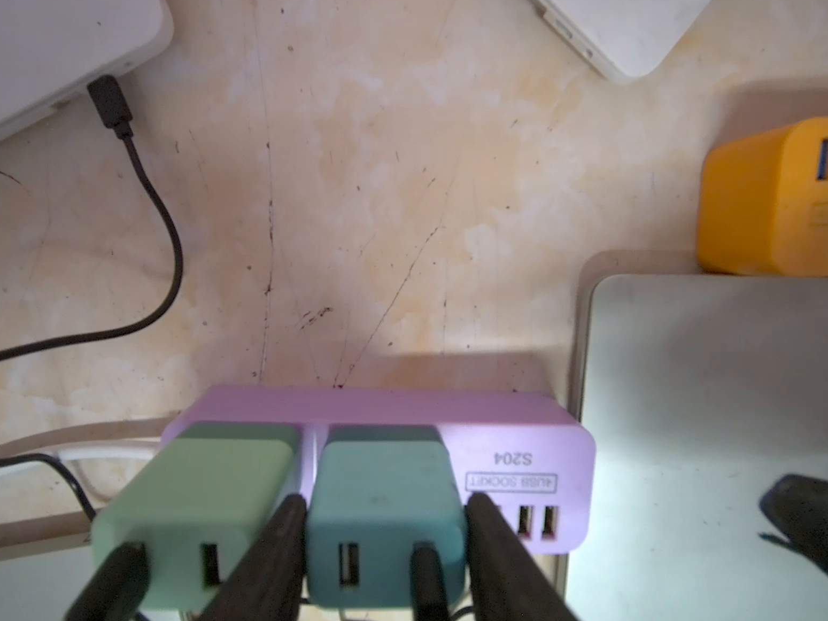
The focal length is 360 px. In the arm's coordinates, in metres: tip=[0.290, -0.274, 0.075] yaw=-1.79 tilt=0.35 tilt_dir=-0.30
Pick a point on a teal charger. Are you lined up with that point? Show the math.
Teal charger: pixel (382, 504)
Where the gripper would land: (382, 513)
Error right in the picture ≈ -0.001 m
Error up in the picture ≈ 0.007 m
Picture right, in the arm's axes = (cos(yaw), sin(yaw)) = (cos(-1.79), sin(-1.79)) = (-0.217, -0.976)
Picture up, in the arm's axes = (-sin(yaw), cos(yaw)) = (0.976, -0.217)
Move = error right × picture right + error up × picture up = -0.001 × (-0.217, -0.976) + 0.007 × (0.976, -0.217) = (0.007, -0.001) m
New position = tip + move = (0.290, -0.274) + (0.007, -0.001) = (0.297, -0.275) m
Distance to move = √(0.007² + (-0.001)²) = 0.007 m
Lined up (within 0.02 m)? 0.007 < 0.02, so yes
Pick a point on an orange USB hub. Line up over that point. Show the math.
Orange USB hub: pixel (798, 198)
Where the gripper would land: (382, 513)
Error right in the picture ≈ 0.140 m
Error up in the picture ≈ 0.080 m
Picture right, in the arm's axes = (cos(yaw), sin(yaw)) = (cos(-1.79), sin(-1.79)) = (-0.217, -0.976)
Picture up, in the arm's axes = (-sin(yaw), cos(yaw)) = (0.976, -0.217)
Move = error right × picture right + error up × picture up = 0.140 × (-0.217, -0.976) + 0.080 × (0.976, -0.217) = (0.048, -0.154) m
New position = tip + move = (0.290, -0.274) + (0.048, -0.154) = (0.338, -0.428) m
Distance to move = √(0.048² + (-0.154)²) = 0.161 m
Lined up already (within 0.02 m)? 0.161 ≥ 0.02, so no
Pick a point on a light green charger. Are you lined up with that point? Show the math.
Light green charger: pixel (198, 493)
Where the gripper would land: (382, 513)
Error right in the picture ≈ -0.047 m
Error up in the picture ≈ 0.008 m
Picture right, in the arm's axes = (cos(yaw), sin(yaw)) = (cos(-1.79), sin(-1.79)) = (-0.217, -0.976)
Picture up, in the arm's axes = (-sin(yaw), cos(yaw)) = (0.976, -0.217)
Move = error right × picture right + error up × picture up = -0.047 × (-0.217, -0.976) + 0.008 × (0.976, -0.217) = (0.018, 0.044) m
New position = tip + move = (0.290, -0.274) + (0.018, 0.044) = (0.308, -0.230) m
Distance to move = √(0.018² + 0.044²) = 0.048 m
Lined up (within 0.02 m)? 0.048 ≥ 0.02, so no
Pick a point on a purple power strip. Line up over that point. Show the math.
Purple power strip: pixel (521, 436)
Where the gripper would land: (382, 513)
Error right in the picture ≈ 0.051 m
Error up in the picture ≈ 0.003 m
Picture right, in the arm's axes = (cos(yaw), sin(yaw)) = (cos(-1.79), sin(-1.79)) = (-0.217, -0.976)
Picture up, in the arm's axes = (-sin(yaw), cos(yaw)) = (0.976, -0.217)
Move = error right × picture right + error up × picture up = 0.051 × (-0.217, -0.976) + 0.003 × (0.976, -0.217) = (-0.008, -0.050) m
New position = tip + move = (0.290, -0.274) + (-0.008, -0.050) = (0.282, -0.324) m
Distance to move = √((-0.008)² + (-0.050)²) = 0.051 m
Lined up already (within 0.02 m)? 0.051 ≥ 0.02, so no
